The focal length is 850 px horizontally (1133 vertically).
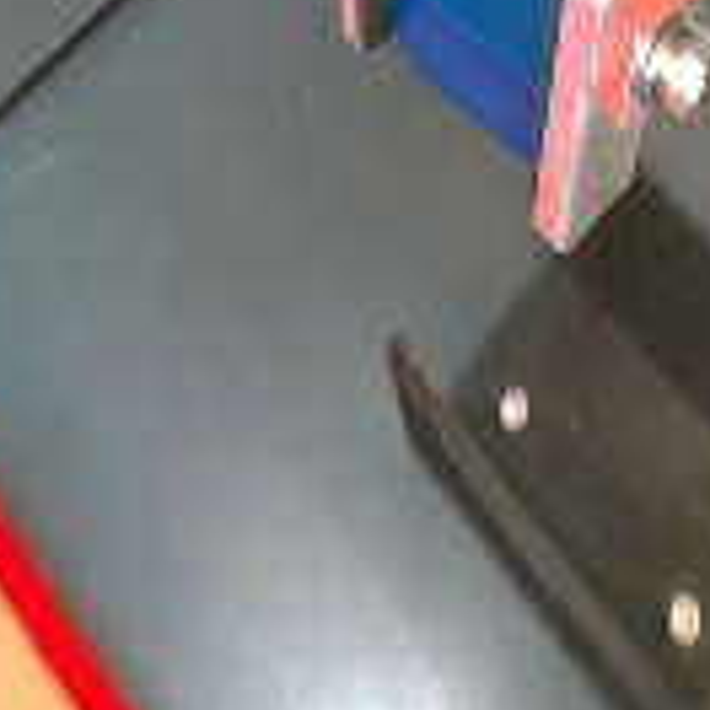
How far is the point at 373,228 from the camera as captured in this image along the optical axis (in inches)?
13.26

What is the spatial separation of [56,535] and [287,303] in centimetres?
10.6

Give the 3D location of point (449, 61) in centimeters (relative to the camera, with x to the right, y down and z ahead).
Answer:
(1.7, -4.0, 15.0)

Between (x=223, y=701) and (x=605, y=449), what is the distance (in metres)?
0.146

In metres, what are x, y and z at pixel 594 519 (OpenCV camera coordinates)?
(0.082, 0.042, 0.286)

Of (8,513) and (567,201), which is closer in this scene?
(567,201)

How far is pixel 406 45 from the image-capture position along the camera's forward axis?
0.517ft

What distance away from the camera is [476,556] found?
29.6cm

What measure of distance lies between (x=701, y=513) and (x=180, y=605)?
0.182m

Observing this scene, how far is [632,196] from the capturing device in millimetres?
286

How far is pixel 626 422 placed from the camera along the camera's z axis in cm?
29.2

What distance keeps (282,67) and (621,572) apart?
210 mm

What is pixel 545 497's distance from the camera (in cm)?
29.0

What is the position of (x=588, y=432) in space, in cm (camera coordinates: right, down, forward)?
(8.3, 2.1, 29.4)

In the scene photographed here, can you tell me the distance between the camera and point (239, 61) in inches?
14.52

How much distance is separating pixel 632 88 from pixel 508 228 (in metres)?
0.222

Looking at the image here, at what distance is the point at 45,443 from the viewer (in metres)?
0.334

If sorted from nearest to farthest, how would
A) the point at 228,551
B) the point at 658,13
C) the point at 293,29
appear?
the point at 658,13
the point at 228,551
the point at 293,29

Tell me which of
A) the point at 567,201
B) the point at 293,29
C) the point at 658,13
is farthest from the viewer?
the point at 293,29

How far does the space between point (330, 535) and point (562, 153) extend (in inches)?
8.03

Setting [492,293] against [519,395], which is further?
[492,293]

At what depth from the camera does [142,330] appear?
341mm
